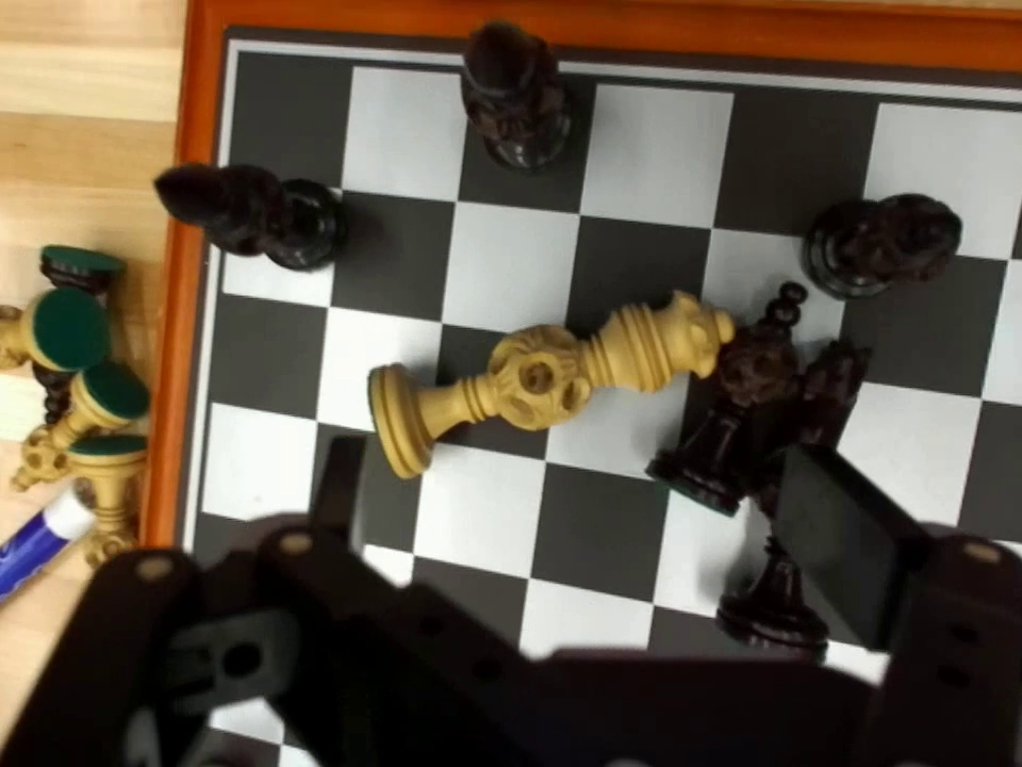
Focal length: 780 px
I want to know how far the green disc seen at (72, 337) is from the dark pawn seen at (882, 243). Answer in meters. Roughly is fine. 0.25 meters
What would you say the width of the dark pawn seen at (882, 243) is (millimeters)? 20 millimeters
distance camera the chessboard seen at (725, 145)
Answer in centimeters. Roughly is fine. 23 centimeters
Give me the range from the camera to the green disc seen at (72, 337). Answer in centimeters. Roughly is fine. 27 centimeters
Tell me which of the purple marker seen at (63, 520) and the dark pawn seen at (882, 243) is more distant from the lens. the purple marker
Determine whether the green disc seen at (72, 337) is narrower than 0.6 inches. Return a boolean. false
